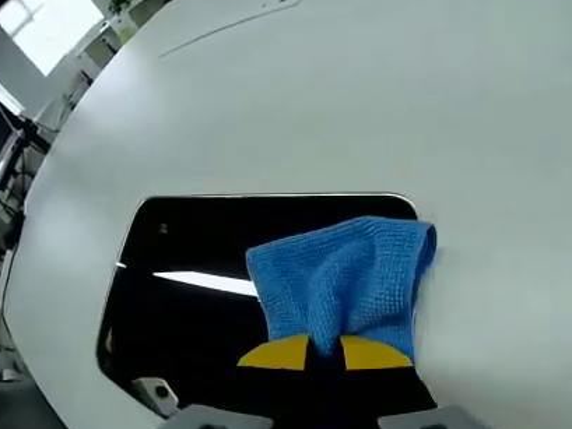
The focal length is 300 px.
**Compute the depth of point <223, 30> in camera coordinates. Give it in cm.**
37.9

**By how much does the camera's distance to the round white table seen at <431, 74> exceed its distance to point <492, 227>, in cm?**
5.8

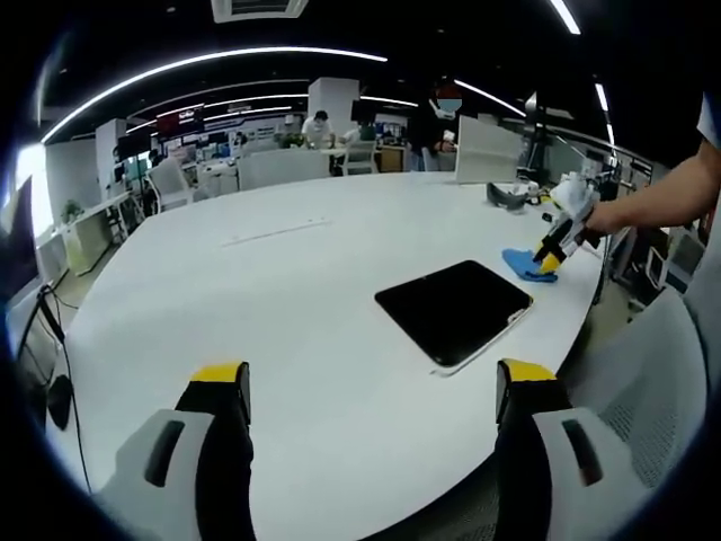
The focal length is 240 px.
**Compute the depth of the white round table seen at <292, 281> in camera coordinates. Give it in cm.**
42.3

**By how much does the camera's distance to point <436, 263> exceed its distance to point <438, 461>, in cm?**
30.4

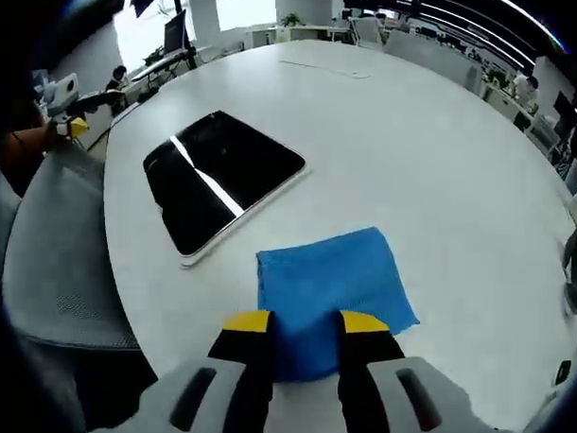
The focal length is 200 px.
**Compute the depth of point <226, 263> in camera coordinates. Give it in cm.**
16.1

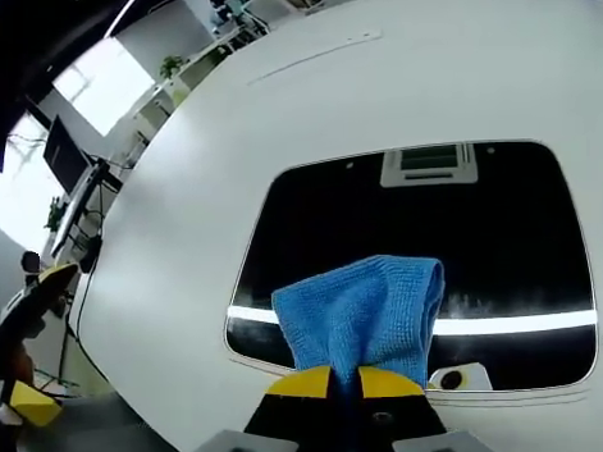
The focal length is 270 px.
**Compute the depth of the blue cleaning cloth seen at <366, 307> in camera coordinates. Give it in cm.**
10.8

